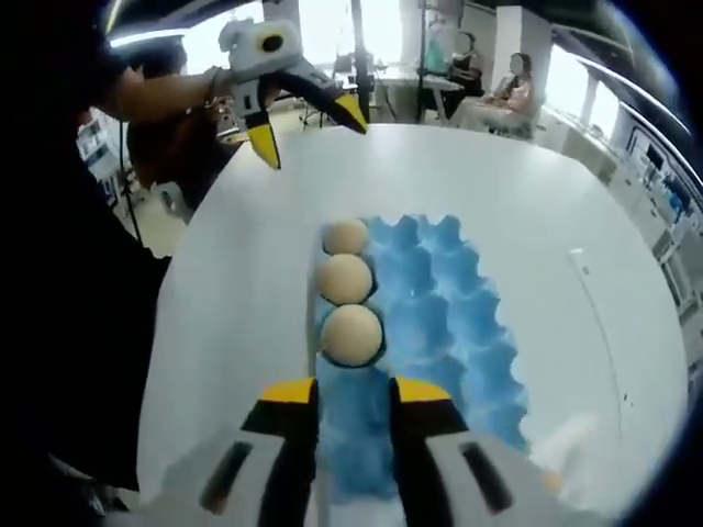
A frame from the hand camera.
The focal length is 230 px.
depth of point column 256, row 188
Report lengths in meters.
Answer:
approx. 0.332m
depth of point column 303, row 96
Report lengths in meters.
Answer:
approx. 0.194m
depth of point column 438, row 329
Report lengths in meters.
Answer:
approx. 0.154m
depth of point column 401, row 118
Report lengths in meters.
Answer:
approx. 1.921m
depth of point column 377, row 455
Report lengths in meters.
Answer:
approx. 0.108m
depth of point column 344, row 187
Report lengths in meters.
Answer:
approx. 0.314m
